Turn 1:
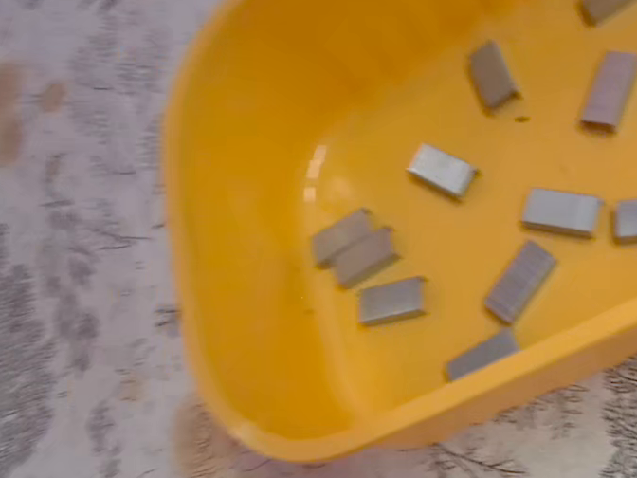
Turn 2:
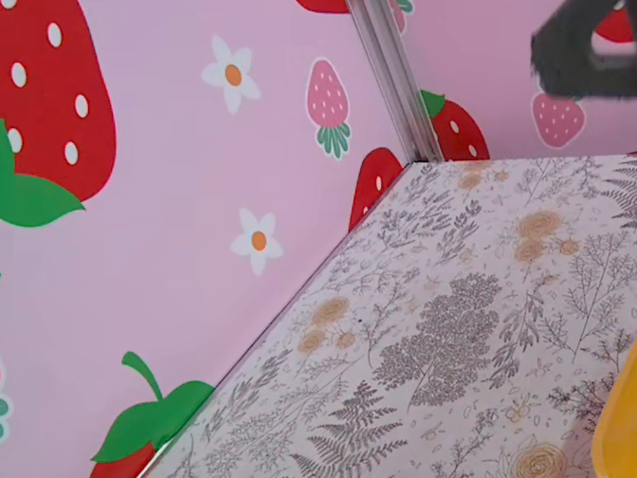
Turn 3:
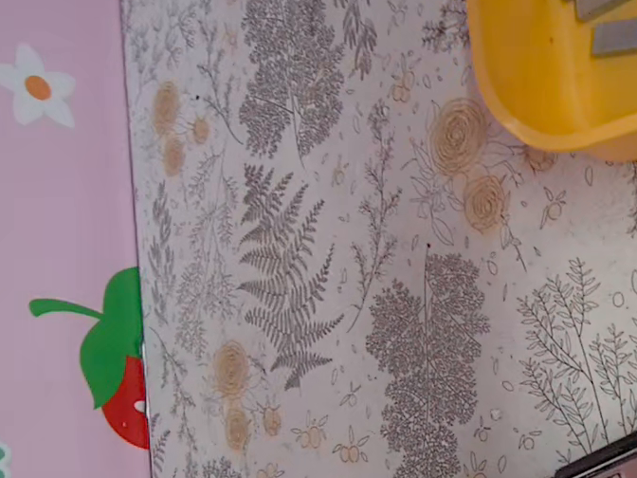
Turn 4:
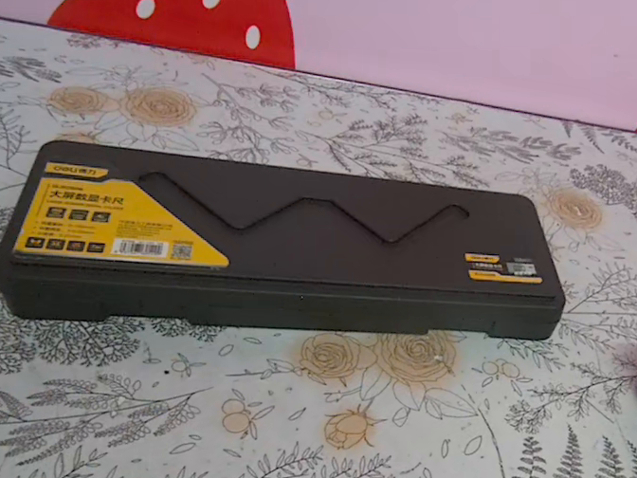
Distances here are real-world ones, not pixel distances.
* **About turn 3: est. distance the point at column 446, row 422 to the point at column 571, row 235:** 0.119 m
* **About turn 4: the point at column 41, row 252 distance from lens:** 0.304 m
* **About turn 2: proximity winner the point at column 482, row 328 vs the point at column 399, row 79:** the point at column 482, row 328
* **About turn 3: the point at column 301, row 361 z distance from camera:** 0.439 m
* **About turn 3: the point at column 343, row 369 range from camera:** 0.409 m
